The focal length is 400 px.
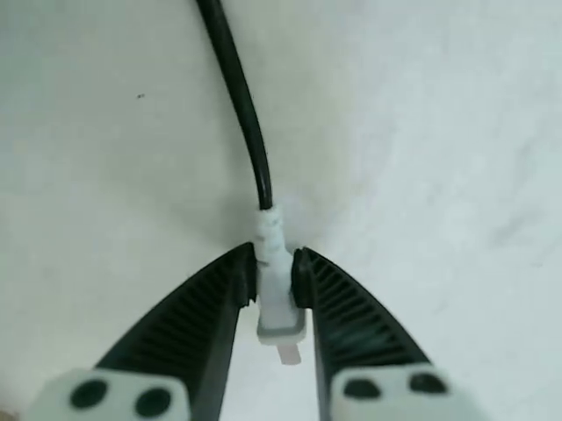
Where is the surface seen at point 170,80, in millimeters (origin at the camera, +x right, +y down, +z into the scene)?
(-27, -32, 102)

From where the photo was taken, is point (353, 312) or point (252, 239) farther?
point (252, 239)

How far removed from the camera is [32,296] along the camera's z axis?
13.3 cm

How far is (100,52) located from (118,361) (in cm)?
7.3

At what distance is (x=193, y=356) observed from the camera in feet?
0.285

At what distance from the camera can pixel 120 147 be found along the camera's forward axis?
0.110 m

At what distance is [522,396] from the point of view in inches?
6.06

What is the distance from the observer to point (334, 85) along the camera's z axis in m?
0.102

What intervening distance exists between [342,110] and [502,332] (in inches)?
3.89

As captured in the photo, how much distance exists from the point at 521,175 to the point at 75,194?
0.128 m

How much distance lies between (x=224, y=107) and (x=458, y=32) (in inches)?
2.39

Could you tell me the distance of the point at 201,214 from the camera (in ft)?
0.390

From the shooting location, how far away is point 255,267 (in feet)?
0.404

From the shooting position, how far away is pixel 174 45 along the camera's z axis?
0.322ft

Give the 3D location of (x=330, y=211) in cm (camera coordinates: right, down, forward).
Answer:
(1.6, 0.2, 11.8)

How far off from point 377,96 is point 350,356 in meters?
0.064

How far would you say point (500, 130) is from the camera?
10.8cm

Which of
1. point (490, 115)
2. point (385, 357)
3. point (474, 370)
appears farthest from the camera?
point (474, 370)

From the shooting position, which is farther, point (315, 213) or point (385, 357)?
point (315, 213)

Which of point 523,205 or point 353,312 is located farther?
point 523,205

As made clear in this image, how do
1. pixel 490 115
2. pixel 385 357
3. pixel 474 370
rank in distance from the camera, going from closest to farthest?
pixel 385 357
pixel 490 115
pixel 474 370

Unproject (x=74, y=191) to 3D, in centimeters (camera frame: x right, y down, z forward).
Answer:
(-5.9, -0.4, 11.6)

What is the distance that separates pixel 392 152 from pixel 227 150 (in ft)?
0.150
